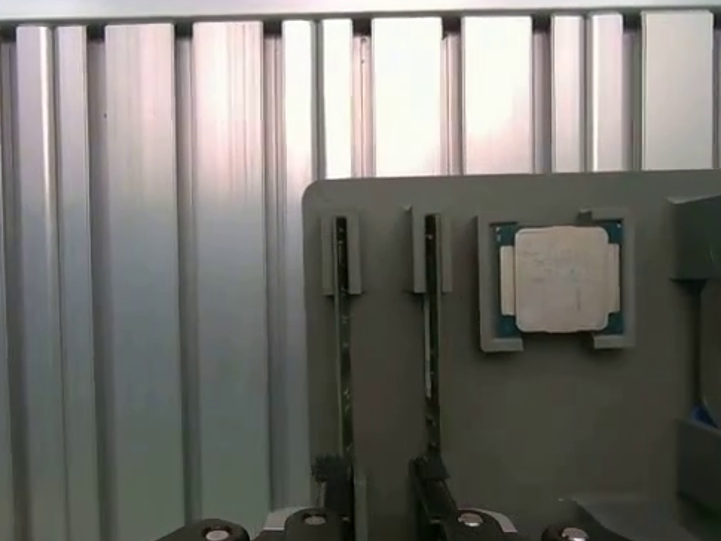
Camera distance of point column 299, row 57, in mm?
262 mm
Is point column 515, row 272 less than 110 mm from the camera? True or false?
False
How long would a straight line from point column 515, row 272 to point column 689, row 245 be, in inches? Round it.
3 in
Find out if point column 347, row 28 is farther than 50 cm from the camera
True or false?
False
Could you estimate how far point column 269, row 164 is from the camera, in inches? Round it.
10 in
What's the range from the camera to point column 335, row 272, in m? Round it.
0.23 m
